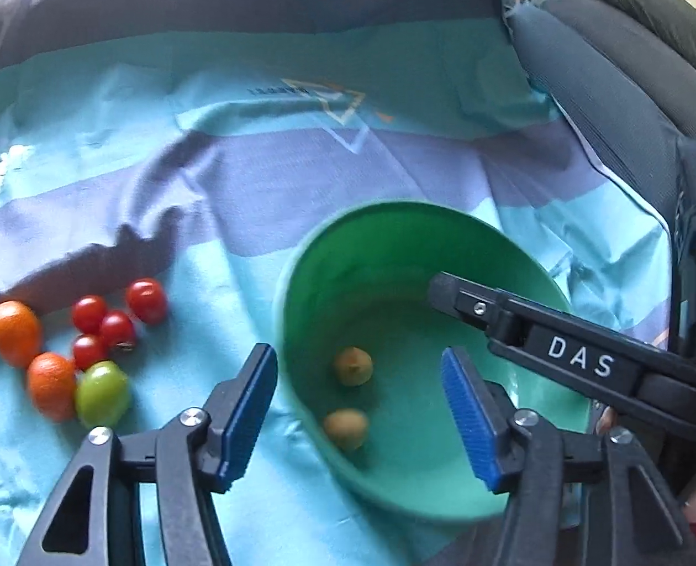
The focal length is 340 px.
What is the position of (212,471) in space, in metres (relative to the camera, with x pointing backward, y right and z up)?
(-0.064, -0.031, -0.043)

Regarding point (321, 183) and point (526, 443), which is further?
point (321, 183)

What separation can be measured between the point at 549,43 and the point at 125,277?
864 mm

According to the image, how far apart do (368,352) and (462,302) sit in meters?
0.106

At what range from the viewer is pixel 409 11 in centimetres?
43.4

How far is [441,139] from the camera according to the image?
48.3 cm

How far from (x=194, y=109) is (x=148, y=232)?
0.648 feet

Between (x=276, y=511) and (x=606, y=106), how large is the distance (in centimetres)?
80.1

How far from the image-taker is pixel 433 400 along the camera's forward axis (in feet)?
0.742

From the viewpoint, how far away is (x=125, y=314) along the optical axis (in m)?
0.187

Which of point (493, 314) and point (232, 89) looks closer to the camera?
point (493, 314)

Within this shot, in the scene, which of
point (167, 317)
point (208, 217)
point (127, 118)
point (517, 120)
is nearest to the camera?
point (167, 317)

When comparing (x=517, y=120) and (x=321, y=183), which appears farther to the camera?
(x=517, y=120)

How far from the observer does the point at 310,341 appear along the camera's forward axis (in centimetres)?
22.2

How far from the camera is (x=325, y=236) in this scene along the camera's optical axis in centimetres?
20.0

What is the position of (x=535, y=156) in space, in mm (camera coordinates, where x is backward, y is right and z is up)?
(-507, 334, 224)

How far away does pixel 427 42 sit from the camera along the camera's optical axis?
0.475 m

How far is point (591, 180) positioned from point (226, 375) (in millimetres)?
630

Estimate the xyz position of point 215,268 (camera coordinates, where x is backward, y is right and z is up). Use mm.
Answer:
(-208, -86, 8)

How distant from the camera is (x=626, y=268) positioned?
40.1cm

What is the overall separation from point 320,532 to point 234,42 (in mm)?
572

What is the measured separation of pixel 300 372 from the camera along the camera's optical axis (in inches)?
8.16

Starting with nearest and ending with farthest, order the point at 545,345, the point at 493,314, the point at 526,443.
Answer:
the point at 526,443 → the point at 545,345 → the point at 493,314
